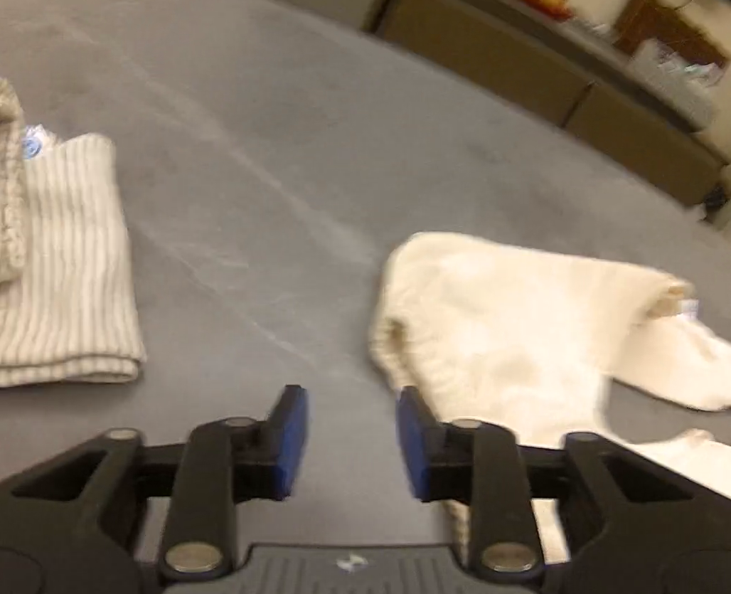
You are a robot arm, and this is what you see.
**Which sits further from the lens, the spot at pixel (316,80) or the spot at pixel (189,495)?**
The spot at pixel (316,80).

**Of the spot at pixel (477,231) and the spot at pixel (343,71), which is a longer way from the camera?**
The spot at pixel (343,71).

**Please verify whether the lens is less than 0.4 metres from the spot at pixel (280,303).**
Yes.

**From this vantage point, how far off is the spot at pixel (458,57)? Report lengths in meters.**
1.26 metres.

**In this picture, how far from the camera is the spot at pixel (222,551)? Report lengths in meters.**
0.06 metres.

